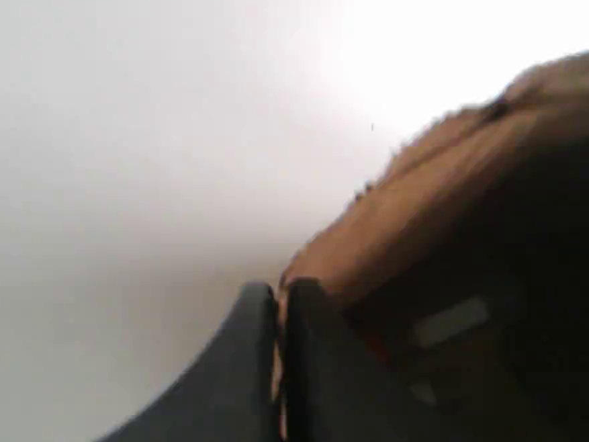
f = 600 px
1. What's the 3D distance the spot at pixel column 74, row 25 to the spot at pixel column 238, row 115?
89 millimetres
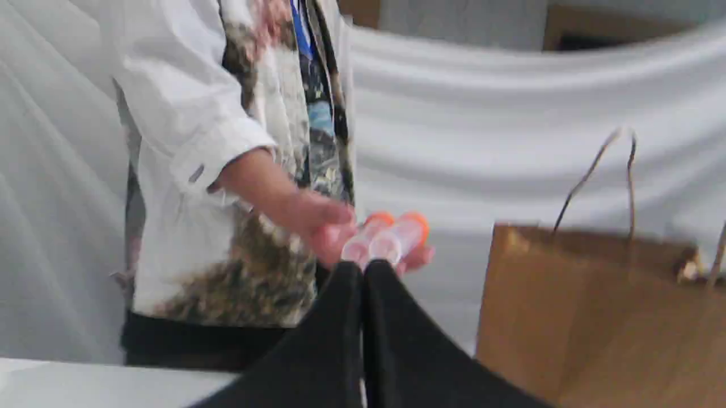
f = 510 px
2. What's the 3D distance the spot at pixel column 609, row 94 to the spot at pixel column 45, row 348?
1276 millimetres
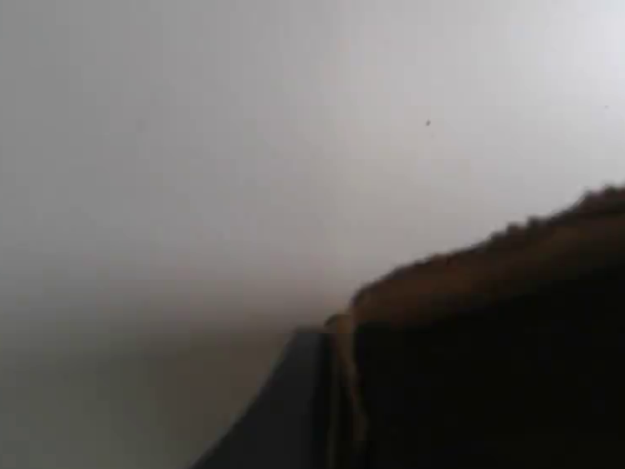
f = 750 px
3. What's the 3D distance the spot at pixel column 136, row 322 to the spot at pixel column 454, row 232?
145 millimetres
